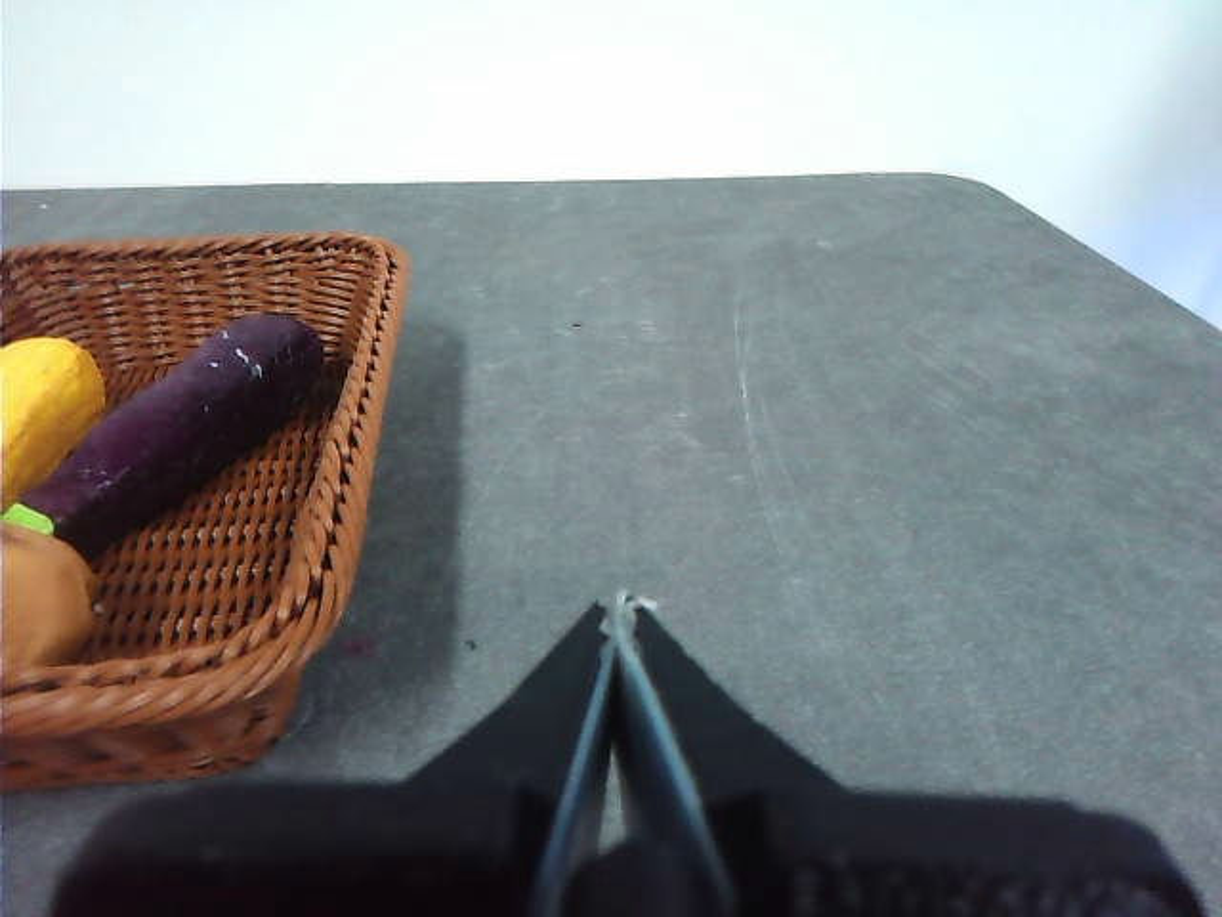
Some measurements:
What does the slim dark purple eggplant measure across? Close to 0.038 metres.
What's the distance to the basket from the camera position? 0.284 metres from the camera.
